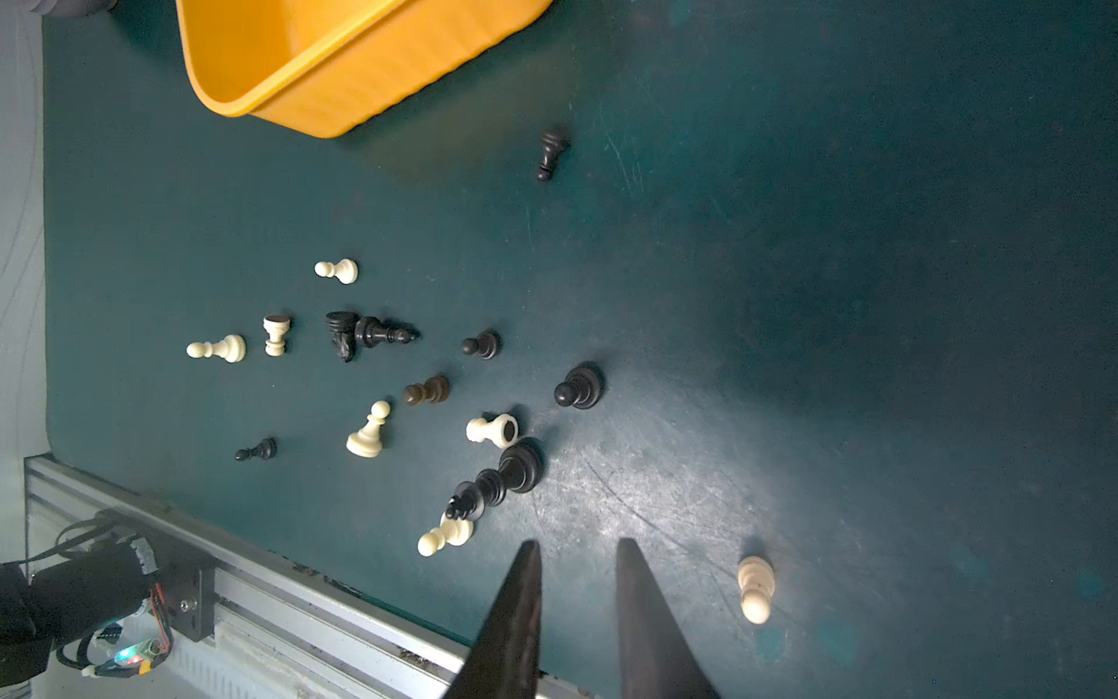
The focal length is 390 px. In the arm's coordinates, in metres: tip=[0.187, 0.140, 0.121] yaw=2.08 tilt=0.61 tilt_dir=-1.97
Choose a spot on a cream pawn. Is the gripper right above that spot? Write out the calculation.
Cream pawn: at (755, 589)
Spot straight below the gripper: (657, 451)
Gap right in the picture ≈ 0.044 m
Gap up in the picture ≈ -0.045 m
Picture right, in the arm's axes = (cos(yaw), sin(yaw)) = (cos(2.08), sin(2.08)) = (-0.487, 0.873)
Picture up, in the arm's axes = (-sin(yaw), cos(yaw)) = (-0.873, -0.487)
Move = gap right · picture right + gap up · picture up = 0.044 · (-0.487, 0.873) + (-0.045) · (-0.873, -0.487) = (0.018, 0.060) m
Goal = tip + move = (0.187, 0.140) + (0.018, 0.060) = (0.205, 0.200) m
Distance to move = √(0.018² + 0.060²) = 0.063 m
Lined up (within 0.02 m)? 0.063 ≥ 0.02, so no
